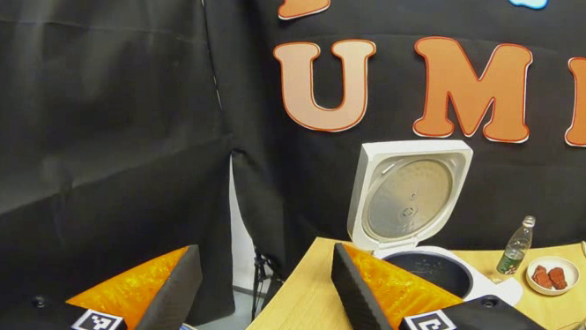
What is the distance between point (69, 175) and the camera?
454mm

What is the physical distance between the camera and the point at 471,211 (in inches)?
28.52

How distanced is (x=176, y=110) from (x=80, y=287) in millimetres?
623

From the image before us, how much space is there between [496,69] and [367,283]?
78.2 centimetres

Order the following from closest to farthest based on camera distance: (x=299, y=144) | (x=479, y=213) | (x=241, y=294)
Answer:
(x=479, y=213) → (x=299, y=144) → (x=241, y=294)

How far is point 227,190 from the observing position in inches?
41.81

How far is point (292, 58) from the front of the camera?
32.81 inches

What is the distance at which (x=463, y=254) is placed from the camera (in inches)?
28.61

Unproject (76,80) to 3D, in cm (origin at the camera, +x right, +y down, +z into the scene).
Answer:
(-47.4, -19.9, 45.8)

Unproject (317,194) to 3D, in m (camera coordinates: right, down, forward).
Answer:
(0.090, 0.121, 1.008)

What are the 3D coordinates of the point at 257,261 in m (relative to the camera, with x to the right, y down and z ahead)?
(-0.153, 0.514, 1.239)

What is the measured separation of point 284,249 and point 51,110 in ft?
3.553

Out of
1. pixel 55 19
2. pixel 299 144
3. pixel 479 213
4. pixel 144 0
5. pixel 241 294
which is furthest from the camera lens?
pixel 241 294

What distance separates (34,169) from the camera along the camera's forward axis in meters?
0.378

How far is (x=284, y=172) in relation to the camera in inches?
42.12

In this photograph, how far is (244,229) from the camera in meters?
1.188

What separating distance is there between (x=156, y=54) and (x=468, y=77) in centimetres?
88.1

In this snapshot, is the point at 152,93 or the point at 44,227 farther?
the point at 152,93

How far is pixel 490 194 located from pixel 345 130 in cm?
51.1

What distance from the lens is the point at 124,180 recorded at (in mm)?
593

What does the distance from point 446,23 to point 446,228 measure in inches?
26.49

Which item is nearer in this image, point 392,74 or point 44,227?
point 44,227

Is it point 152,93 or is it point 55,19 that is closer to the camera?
point 55,19
